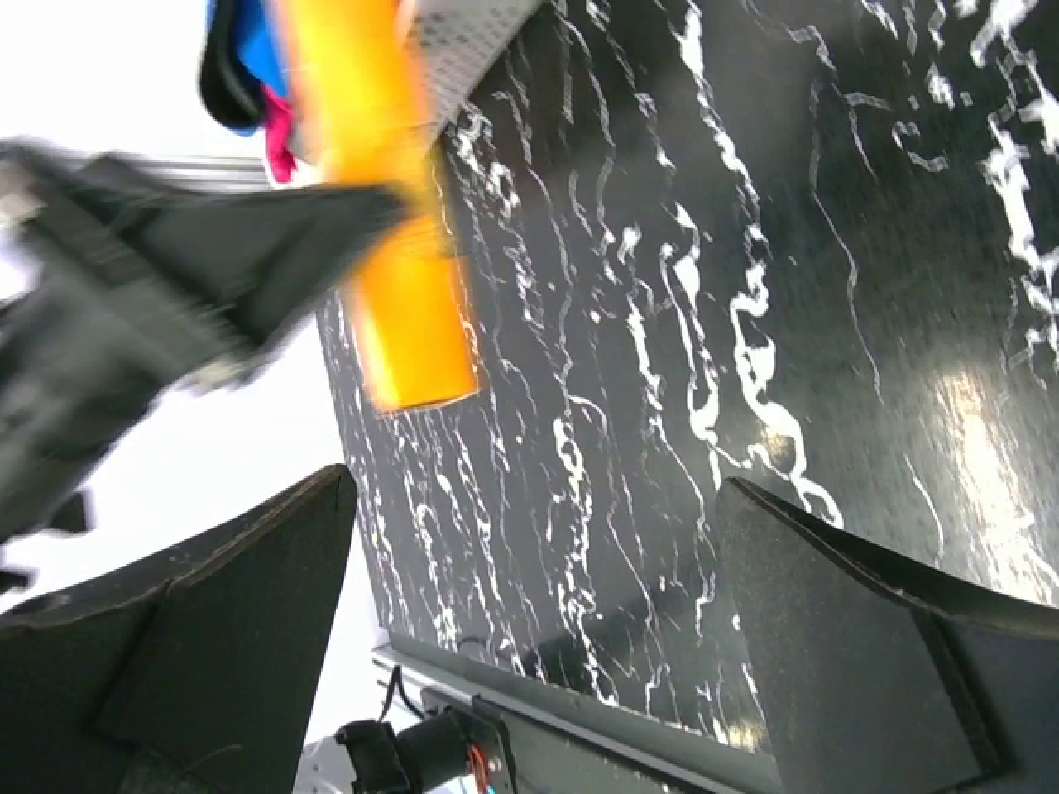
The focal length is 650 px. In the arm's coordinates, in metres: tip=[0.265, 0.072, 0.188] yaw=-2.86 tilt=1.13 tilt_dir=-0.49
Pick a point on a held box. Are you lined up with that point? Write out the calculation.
Held box: pixel (389, 248)
Spot straight below the gripper: (924, 401)
Gap right in the picture: about -0.120 m
Gap up in the picture: about 0.059 m
Picture right, in the arm's axes = (cos(yaw), sin(yaw)) = (cos(-2.86), sin(-2.86)) = (-0.961, -0.278)
Picture up, in the arm's axes = (-sin(yaw), cos(yaw)) = (0.278, -0.961)
Move = gap right * picture right + gap up * picture up = -0.120 * (-0.961, -0.278) + 0.059 * (0.278, -0.961) = (0.132, -0.023) m
New position = tip + move = (0.265, 0.072) + (0.132, -0.023) = (0.397, 0.049) m
Distance to move = sqrt(0.132^2 + (-0.023)^2) = 0.134 m
Lined up (within 0.02 m)? 0.134 >= 0.02, so no
